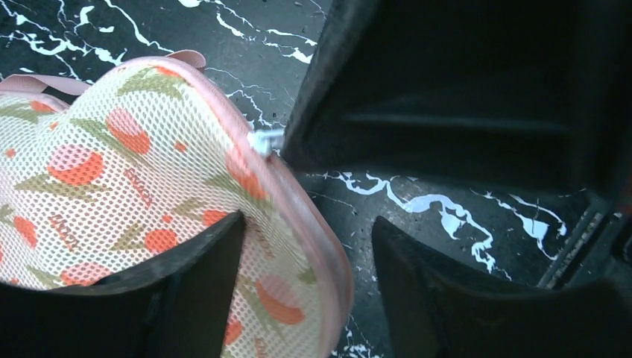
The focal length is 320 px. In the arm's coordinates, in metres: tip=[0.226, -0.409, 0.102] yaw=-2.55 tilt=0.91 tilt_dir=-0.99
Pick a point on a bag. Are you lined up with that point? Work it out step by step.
Bag: pixel (130, 165)
Spot straight below the gripper: (306, 222)
Gap right in the image ≈ -0.082 m
Gap up in the image ≈ 0.026 m
Image right, in the arm's axes = (cos(yaw), sin(yaw)) = (cos(-2.55), sin(-2.55)) = (-0.830, -0.558)
Image up, in the arm's axes = (-sin(yaw), cos(yaw)) = (0.558, -0.830)
Move = gap right · image right + gap up · image up = -0.082 · (-0.830, -0.558) + 0.026 · (0.558, -0.830) = (0.083, 0.024) m
New position = tip + move = (0.226, -0.409) + (0.083, 0.024) = (0.309, -0.385) m
Length of the move = √(0.083² + 0.024²) = 0.086 m
Lined up (within 0.02 m)? 0.086 ≥ 0.02, so no
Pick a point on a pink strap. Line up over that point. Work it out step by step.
Pink strap: pixel (71, 89)
Spot straight below the gripper: (306, 222)
Gap right in the image ≈ -0.171 m
Gap up in the image ≈ 0.088 m
Image right, in the arm's axes = (cos(yaw), sin(yaw)) = (cos(-2.55), sin(-2.55)) = (-0.830, -0.558)
Image up, in the arm's axes = (-sin(yaw), cos(yaw)) = (0.558, -0.830)
Move = gap right · image right + gap up · image up = -0.171 · (-0.830, -0.558) + 0.088 · (0.558, -0.830) = (0.191, 0.022) m
New position = tip + move = (0.226, -0.409) + (0.191, 0.022) = (0.417, -0.387) m
Length of the move = √(0.191² + 0.022²) = 0.192 m
Lined up to begin with (within 0.02 m)? 0.192 ≥ 0.02, so no
